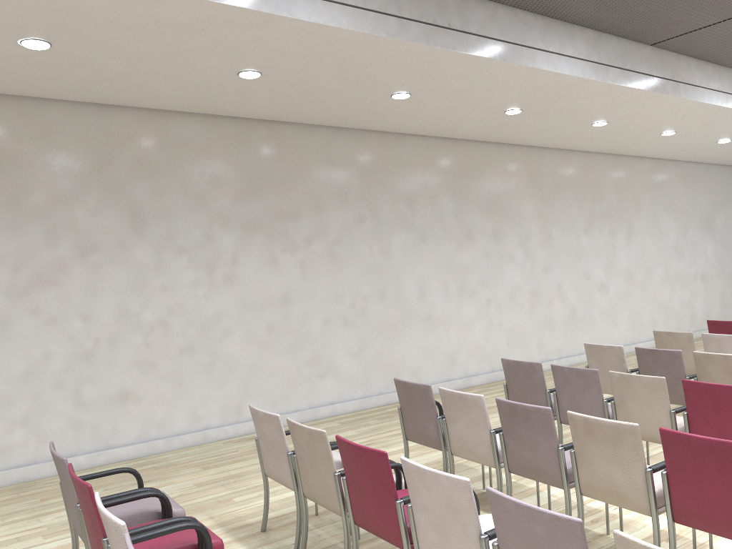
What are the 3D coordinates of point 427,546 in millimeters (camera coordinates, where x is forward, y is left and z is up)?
(2929, -282, -1254)

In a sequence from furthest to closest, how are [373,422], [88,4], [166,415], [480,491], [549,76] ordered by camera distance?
1. [373,422]
2. [166,415]
3. [549,76]
4. [480,491]
5. [88,4]

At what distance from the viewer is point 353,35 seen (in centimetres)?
471

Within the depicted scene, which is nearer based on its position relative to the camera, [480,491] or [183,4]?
[183,4]

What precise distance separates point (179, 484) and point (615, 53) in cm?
589

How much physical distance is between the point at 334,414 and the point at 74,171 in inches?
154

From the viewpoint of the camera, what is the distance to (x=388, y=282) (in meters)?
8.21

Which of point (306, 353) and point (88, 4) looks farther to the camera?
point (306, 353)

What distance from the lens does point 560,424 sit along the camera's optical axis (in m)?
5.32

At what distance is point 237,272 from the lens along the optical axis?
23.0ft

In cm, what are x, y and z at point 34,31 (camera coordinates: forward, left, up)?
(432, 226, 166)

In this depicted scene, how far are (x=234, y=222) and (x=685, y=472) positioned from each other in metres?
5.15

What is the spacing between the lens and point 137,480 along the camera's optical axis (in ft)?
12.7

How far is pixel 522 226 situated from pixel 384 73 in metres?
4.72

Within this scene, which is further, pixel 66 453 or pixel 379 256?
pixel 379 256

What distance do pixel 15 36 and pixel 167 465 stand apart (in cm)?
384

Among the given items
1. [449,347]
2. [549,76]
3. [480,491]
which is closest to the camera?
[480,491]

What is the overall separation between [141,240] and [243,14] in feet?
9.77

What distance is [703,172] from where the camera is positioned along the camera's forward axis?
12907 millimetres

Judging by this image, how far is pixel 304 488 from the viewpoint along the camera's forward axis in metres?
3.86

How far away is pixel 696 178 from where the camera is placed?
1274 cm

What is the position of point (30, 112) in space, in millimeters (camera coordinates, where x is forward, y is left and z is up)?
(5862, 3104, 1503)

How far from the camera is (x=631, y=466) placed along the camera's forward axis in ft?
11.1
